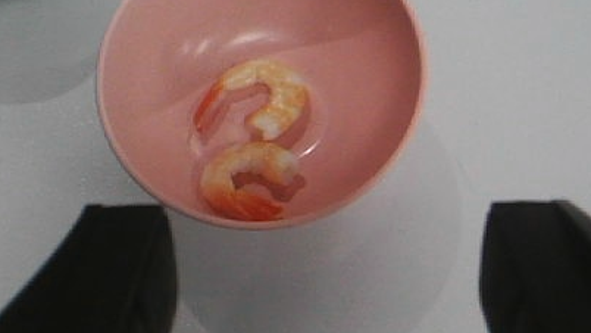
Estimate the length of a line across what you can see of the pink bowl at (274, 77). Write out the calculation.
Real span ≈ 13.3 cm
Opposite edges: (97, 77), (424, 77)
Span in pixels = 424 - 97 = 327 px
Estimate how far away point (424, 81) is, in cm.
29.2
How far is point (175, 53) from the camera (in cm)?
33.5
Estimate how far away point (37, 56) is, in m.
0.367
